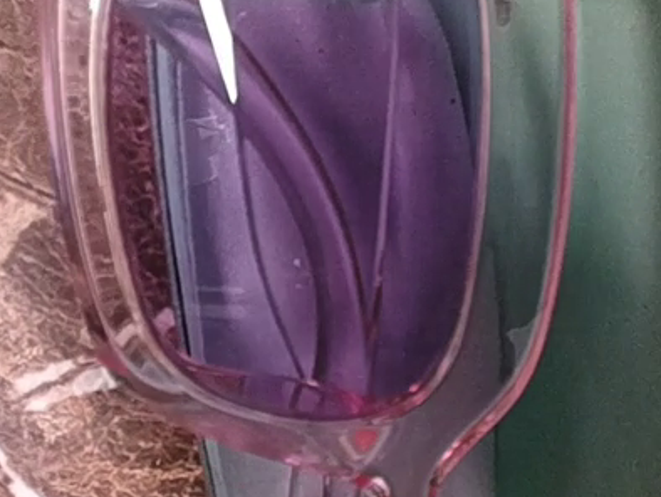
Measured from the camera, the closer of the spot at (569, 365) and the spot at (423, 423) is the spot at (569, 365).
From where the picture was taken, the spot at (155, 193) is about 104 millimetres away.
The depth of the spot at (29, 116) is 100 millimetres.
